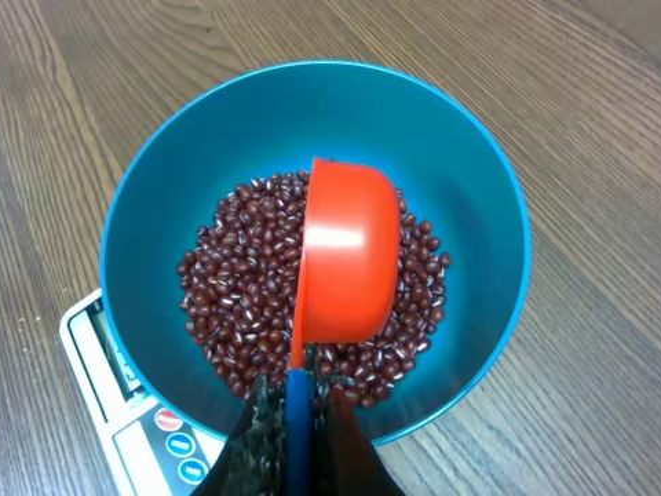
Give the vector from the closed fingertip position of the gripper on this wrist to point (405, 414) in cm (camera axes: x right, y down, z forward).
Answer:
(3.1, 2.6, 7.0)

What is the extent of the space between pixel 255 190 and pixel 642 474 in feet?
0.80

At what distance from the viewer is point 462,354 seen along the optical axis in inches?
7.06

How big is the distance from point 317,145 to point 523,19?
227 mm

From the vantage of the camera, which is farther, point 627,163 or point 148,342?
point 627,163

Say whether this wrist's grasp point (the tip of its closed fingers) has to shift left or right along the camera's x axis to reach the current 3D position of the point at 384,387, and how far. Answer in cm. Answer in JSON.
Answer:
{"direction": "right", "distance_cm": 2.7}

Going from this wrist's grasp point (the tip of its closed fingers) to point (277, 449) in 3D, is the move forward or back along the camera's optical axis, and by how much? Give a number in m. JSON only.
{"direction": "back", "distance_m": 0.026}

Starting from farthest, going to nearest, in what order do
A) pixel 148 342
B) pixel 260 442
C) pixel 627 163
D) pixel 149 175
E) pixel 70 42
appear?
pixel 70 42
pixel 627 163
pixel 149 175
pixel 148 342
pixel 260 442

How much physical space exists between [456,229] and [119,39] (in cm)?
32.8

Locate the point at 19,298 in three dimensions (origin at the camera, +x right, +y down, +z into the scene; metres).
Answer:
(-0.200, 0.032, 0.278)

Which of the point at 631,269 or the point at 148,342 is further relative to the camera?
the point at 631,269

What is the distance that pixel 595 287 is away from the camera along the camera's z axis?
26.4 centimetres

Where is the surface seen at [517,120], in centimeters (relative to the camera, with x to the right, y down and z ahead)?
(12.9, -8.9, 31.4)

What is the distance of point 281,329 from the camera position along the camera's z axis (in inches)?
7.97

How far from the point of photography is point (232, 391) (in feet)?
0.61

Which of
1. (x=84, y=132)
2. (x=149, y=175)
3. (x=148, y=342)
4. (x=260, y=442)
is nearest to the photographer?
(x=260, y=442)

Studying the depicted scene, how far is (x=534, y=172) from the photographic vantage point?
0.30 m

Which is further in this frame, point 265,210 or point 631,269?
point 631,269

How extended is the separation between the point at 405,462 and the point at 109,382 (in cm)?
16.4

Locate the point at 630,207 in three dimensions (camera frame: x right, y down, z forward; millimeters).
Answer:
(186, -25, 283)

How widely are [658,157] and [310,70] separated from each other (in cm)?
24.1

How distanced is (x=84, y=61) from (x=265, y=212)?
253 millimetres

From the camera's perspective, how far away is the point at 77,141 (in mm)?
326

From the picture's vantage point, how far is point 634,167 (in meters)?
0.29

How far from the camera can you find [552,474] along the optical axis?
22.6cm

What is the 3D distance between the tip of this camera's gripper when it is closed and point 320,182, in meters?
0.07

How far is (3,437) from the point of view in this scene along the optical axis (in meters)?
0.24
